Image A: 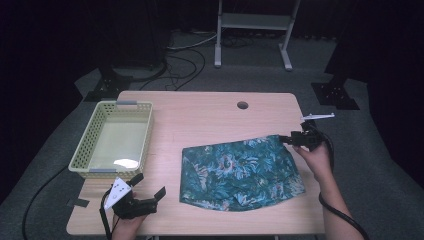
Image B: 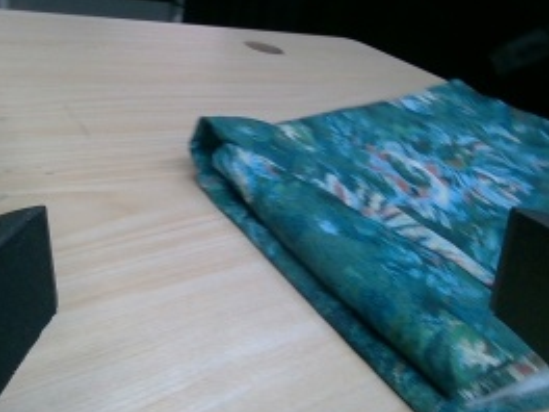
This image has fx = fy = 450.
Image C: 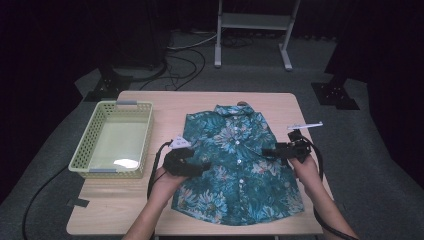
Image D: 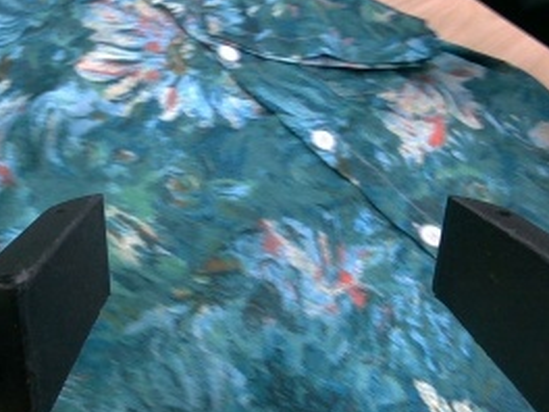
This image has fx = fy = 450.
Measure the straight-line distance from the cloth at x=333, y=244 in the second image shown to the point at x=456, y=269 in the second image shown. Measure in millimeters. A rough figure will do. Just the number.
60
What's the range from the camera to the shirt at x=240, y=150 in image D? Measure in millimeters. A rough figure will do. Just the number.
229
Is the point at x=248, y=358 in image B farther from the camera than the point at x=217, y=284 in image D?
Nope.
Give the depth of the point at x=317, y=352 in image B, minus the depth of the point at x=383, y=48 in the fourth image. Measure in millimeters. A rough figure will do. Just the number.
-142
